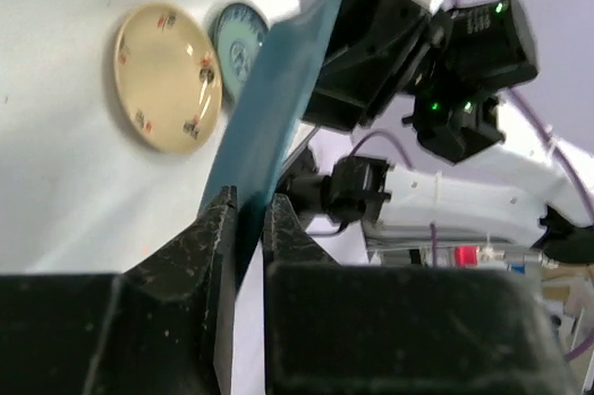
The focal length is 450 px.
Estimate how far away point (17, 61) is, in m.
0.322
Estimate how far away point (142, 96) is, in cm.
42.3
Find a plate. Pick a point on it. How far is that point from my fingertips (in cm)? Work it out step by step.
Where the fingertips would meet: pixel (255, 200), depth ≈ 14.9 cm
Plate: pixel (168, 75), depth ≈ 45.8 cm
Forward = object depth - fingertip depth = 45.8 - 14.9 = 30.9 cm
Right of the fingertips ≈ -10.1 cm
Down from the fingertips ≈ -9.4 cm
Distance = √(forward² + right² + down²) = √(30.9² + (-10.1)² + (-9.4)²) = 33.8 cm
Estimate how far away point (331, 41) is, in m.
0.316
